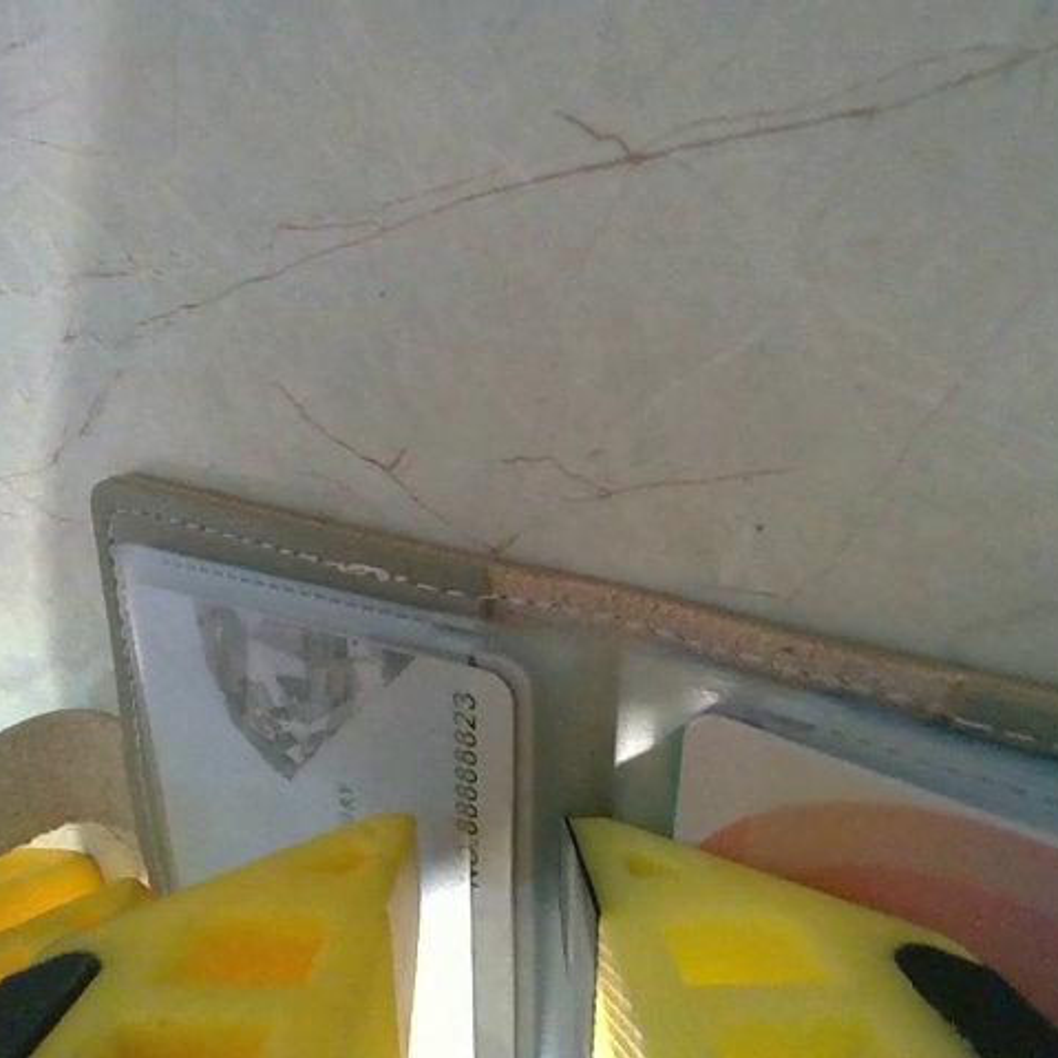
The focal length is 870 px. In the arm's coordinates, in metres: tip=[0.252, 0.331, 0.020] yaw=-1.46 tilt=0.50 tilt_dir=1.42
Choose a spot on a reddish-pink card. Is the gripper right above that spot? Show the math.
Reddish-pink card: at (930, 884)
Going straight down, the gripper lands at: (510, 835)
Error right in the image ≈ 0.040 m
Error up in the image ≈ 0.009 m (measured in the arm's xy plane; from this camera angle, the point appears below the landing spot)
Image right, in the arm's axes = (cos(yaw), sin(yaw)) = (cos(-1.46), sin(-1.46)) = (0.111, -0.994)
Image up, in the arm's axes = (-sin(yaw), cos(yaw)) = (0.994, 0.111)
Move = error right * image right + error up * image up = 0.040 * (0.111, -0.994) + 0.009 * (0.994, 0.111) = (0.013, -0.039) m
Goal = tip + move = (0.252, 0.331) + (0.013, -0.039) = (0.265, 0.292) m
Length of the move = sqrt(0.013^2 + (-0.039)^2) = 0.041 m
Lined up (within 0.02 m)? 0.041 >= 0.02, so no
